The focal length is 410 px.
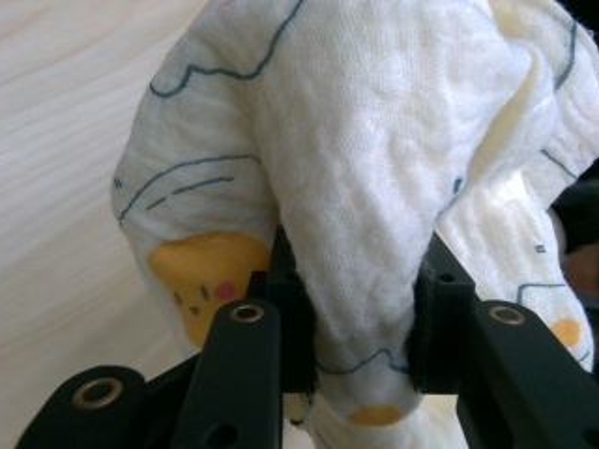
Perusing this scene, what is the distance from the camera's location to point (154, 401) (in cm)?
6.1

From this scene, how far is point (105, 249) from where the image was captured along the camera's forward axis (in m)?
0.180

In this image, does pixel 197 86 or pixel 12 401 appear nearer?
pixel 197 86

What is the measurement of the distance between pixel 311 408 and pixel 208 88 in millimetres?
74

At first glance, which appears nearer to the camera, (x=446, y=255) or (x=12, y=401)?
(x=446, y=255)

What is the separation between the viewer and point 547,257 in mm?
103

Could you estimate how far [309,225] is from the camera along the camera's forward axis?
0.077 m

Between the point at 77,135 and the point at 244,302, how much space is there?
15.1cm

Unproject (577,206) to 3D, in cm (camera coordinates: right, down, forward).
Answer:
(21.2, -1.4, 30.0)

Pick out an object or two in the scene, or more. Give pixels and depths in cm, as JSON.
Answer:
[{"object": "cloth", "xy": [369, 159], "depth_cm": 7.4}]

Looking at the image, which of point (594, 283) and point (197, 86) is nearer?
point (197, 86)

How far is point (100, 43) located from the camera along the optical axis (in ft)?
0.663

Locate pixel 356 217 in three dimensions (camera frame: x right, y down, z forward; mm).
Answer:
(11, -1, 74)

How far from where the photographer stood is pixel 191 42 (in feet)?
0.281

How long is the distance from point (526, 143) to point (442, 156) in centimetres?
3.6

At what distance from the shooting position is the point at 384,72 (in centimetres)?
7.4

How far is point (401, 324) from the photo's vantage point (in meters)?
0.078

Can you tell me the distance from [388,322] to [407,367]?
1.2cm
